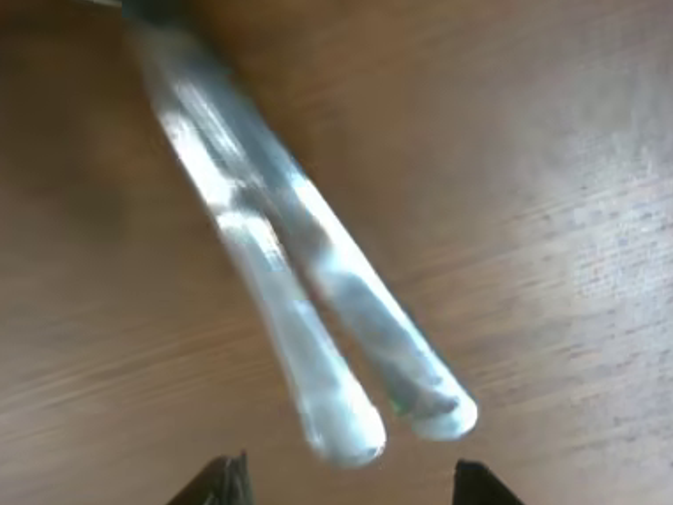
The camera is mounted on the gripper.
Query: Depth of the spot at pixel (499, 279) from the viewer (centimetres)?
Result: 13.0 cm.
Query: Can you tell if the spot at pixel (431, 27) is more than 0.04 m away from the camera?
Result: Yes.
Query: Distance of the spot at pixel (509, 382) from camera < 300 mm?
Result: Yes.
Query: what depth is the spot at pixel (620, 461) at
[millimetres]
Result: 166 mm.
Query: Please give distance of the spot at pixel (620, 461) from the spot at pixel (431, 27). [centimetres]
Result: 13.8 cm.
